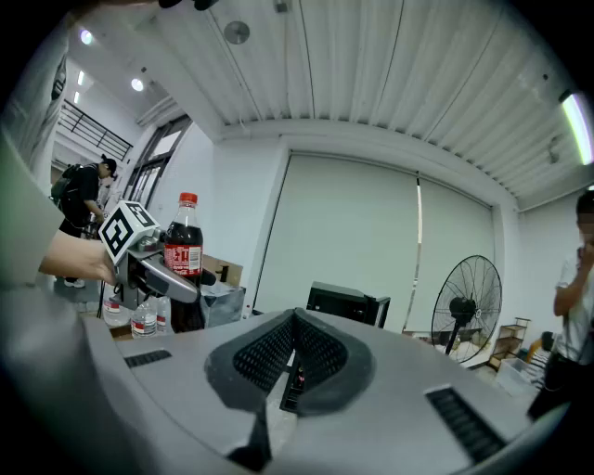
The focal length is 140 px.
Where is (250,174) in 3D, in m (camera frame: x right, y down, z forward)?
(-0.530, -0.698, 1.435)

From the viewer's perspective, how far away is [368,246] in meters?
1.305

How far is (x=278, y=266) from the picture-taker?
1406 mm

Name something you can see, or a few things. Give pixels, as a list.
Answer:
- fridge (348, 301)

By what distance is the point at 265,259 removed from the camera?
1437 mm

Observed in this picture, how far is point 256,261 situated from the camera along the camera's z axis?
4.344ft

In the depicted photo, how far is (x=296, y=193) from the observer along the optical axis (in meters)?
1.506

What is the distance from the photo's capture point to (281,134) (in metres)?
1.461

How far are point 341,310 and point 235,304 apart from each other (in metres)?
0.839

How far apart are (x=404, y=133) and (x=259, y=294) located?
95.60 inches

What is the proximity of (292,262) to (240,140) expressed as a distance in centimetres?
170.1

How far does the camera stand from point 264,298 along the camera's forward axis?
1.374 metres

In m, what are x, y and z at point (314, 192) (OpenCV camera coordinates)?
(0.177, -0.491, 1.476)

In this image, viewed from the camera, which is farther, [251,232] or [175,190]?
[175,190]

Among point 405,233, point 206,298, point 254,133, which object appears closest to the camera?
point 206,298

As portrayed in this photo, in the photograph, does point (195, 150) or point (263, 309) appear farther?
point (195, 150)

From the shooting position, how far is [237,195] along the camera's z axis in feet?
4.639

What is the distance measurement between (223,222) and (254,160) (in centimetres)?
78.5
